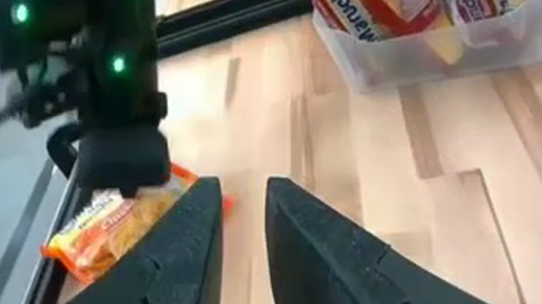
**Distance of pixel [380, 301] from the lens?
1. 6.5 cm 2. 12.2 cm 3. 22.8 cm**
1.

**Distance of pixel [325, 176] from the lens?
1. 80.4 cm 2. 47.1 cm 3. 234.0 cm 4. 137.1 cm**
2.

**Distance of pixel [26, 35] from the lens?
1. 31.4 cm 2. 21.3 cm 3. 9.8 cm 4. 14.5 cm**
1.

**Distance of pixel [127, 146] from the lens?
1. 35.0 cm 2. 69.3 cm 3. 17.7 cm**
1.

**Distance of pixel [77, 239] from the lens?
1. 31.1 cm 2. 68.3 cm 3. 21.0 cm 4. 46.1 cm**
4.

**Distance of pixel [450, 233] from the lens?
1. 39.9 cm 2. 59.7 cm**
1.

